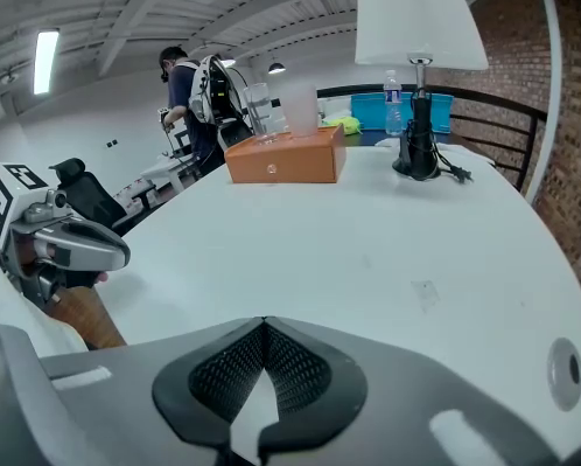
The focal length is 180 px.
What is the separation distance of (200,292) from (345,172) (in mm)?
332

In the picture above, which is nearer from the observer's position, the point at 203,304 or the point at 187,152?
the point at 203,304

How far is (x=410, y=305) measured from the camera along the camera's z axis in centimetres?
13.0

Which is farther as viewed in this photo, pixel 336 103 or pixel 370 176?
pixel 336 103

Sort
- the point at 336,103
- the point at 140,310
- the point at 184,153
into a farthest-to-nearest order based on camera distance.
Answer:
the point at 184,153
the point at 336,103
the point at 140,310

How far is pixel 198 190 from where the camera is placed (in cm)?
42.3

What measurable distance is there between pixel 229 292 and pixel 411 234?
0.212 metres

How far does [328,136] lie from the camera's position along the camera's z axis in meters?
0.315

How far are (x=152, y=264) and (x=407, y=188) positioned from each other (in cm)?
42.4

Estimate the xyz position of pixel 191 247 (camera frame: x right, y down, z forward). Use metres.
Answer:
(-0.147, 0.022, 0.238)

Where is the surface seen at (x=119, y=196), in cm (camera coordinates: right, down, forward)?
(-316.3, -69.1, 235.4)

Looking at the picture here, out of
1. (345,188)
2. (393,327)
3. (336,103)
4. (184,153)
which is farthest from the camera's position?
(184,153)

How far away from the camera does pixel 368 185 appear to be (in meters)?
0.292

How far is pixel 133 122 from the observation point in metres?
2.371

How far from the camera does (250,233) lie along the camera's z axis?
0.242m

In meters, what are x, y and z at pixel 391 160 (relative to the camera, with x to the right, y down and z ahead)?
(0.229, -0.159, 0.361)

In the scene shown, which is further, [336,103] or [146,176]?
[146,176]

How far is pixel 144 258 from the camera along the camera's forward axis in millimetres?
235

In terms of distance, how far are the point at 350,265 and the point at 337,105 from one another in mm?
894

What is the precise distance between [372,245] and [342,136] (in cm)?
28.1

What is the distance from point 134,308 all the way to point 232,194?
276mm

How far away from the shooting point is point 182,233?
27.5cm

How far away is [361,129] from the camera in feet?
2.202
